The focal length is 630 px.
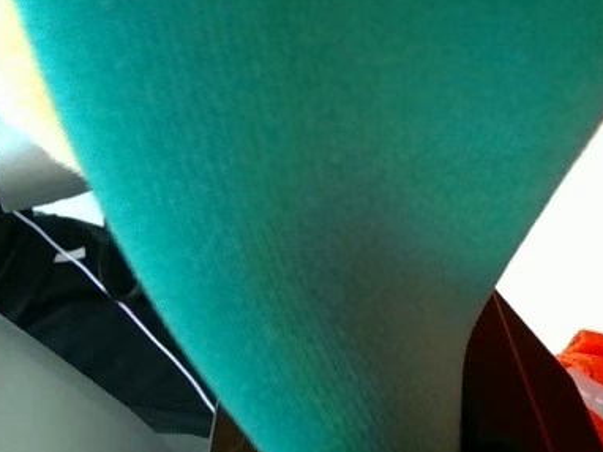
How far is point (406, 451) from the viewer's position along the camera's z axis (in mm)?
56

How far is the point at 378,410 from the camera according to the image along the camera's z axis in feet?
0.178

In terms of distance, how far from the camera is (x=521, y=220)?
60mm

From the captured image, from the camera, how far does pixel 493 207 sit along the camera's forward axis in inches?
2.25

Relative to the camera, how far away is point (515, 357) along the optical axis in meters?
0.069

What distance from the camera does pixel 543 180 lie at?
0.191 feet

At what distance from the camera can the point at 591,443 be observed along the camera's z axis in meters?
0.063

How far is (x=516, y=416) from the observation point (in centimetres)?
6.2

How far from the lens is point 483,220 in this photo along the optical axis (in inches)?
2.25
